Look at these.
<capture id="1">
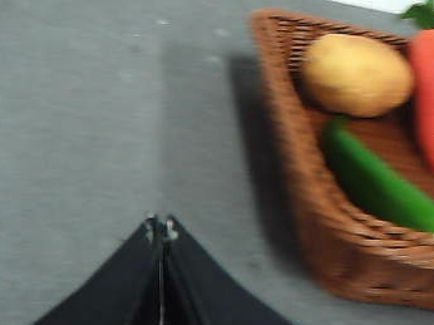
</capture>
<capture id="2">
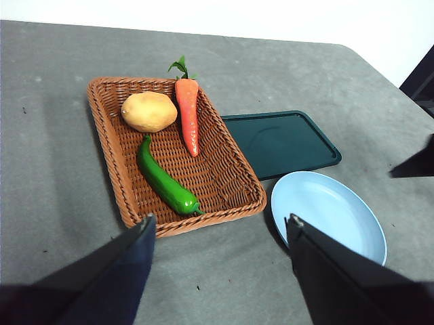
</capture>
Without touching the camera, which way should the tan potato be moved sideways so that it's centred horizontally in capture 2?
right
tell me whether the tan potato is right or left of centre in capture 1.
right
